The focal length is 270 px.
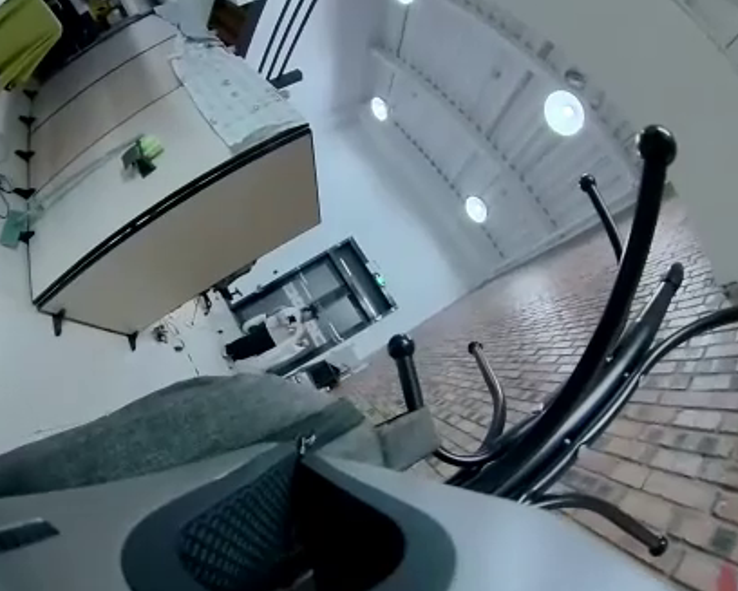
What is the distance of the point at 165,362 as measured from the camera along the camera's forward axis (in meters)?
1.99

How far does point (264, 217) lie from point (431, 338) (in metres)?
2.34

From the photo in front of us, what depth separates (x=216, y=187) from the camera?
1120mm

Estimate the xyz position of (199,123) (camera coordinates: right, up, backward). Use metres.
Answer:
(-0.835, 0.935, -1.134)

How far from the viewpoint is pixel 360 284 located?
525.9 centimetres

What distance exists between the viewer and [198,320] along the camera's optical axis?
10.679 ft

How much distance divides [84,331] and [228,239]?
1155mm

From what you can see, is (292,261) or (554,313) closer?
(554,313)

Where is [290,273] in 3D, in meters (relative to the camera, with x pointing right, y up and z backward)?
(-1.500, 0.434, -5.104)

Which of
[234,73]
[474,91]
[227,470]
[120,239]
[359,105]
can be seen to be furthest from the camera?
[359,105]

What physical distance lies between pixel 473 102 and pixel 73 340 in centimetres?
589.8

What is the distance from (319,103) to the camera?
4844mm

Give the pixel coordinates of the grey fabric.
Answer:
(149, 436)

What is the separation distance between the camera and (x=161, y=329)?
7.025 feet

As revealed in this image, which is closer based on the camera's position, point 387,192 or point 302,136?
point 302,136

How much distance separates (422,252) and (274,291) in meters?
3.01

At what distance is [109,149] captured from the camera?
1.06 m

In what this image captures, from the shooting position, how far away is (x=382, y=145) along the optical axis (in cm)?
581.5
